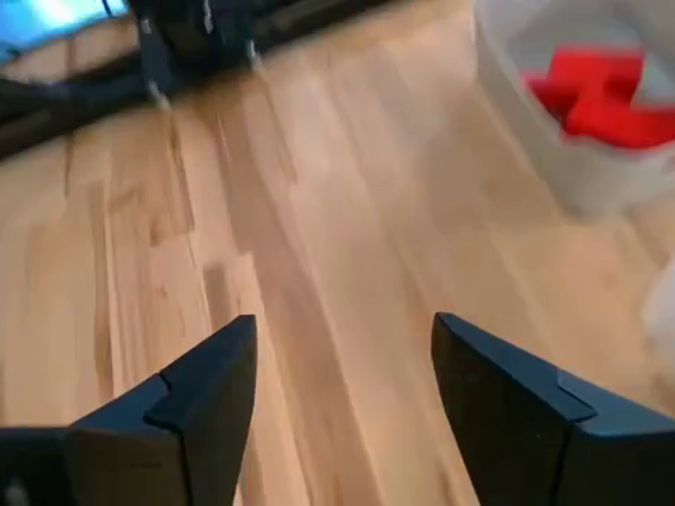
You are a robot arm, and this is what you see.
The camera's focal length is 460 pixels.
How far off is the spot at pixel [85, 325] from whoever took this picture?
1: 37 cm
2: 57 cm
1
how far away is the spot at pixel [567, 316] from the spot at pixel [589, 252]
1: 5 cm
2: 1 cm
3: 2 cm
1
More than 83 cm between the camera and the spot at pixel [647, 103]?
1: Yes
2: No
2
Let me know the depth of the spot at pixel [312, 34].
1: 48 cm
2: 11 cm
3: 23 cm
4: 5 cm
1
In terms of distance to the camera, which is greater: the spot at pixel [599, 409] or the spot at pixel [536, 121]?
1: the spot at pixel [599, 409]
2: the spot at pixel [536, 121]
2
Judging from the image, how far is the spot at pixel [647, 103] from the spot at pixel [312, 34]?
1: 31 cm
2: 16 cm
1
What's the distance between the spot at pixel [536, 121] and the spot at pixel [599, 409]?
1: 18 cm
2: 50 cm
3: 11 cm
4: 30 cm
4
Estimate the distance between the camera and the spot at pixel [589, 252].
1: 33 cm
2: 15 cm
1
